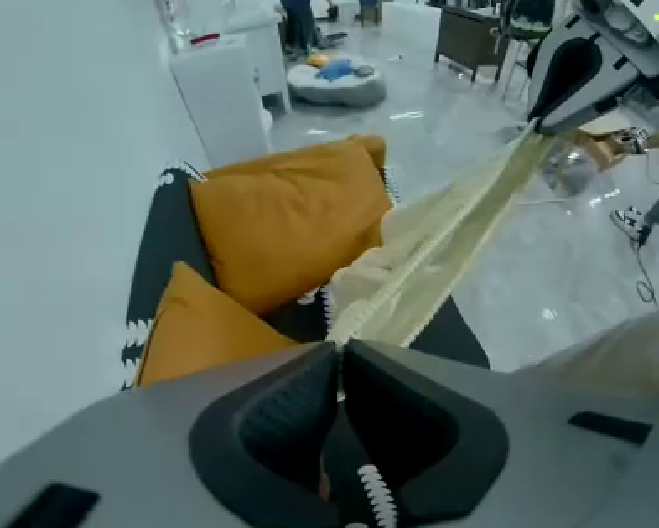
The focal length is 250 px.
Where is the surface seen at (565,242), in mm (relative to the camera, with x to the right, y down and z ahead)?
(1448, -75, 1203)

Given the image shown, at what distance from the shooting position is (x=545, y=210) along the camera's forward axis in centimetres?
132.3

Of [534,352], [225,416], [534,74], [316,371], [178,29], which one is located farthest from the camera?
[534,352]

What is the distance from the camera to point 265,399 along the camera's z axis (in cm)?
7.3

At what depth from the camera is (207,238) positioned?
22.07 inches

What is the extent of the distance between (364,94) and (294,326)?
211.8 cm

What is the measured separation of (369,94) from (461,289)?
1.862 m

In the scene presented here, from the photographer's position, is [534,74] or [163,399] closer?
[163,399]

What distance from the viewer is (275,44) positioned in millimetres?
1456

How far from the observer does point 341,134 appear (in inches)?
70.32

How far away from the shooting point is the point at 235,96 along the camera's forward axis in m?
0.841

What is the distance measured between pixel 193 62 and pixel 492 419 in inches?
44.69

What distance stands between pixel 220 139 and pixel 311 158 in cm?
64.0

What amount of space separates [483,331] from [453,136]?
1569 mm

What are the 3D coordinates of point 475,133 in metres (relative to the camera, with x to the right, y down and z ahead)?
(1.269, -1.093, 1.789)

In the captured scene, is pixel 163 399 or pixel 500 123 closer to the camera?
pixel 163 399

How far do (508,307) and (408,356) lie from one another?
127.7cm

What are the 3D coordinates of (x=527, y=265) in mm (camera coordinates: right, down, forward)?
(1056, 45, 1153)

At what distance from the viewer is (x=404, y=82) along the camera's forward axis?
226.6 centimetres

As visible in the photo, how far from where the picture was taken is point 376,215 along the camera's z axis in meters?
0.640

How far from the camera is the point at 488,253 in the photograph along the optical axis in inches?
47.25

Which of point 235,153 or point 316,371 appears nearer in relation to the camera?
point 316,371

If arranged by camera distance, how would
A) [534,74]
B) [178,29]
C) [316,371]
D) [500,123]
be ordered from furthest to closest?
[500,123], [178,29], [534,74], [316,371]
